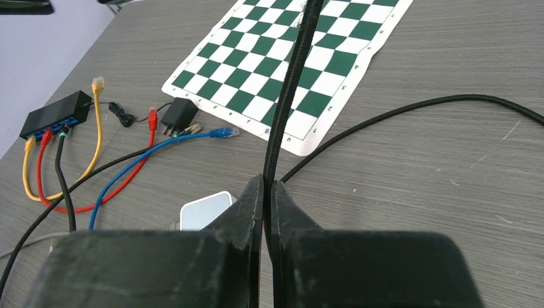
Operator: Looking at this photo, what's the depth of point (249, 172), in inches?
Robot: 14.1 in
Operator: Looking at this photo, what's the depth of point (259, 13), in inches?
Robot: 20.6 in
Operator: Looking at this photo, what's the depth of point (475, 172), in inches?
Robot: 10.6 in
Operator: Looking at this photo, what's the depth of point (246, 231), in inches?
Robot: 3.1 in
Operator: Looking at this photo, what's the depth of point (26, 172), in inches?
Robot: 20.6 in
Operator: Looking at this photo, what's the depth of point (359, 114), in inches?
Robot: 13.6 in
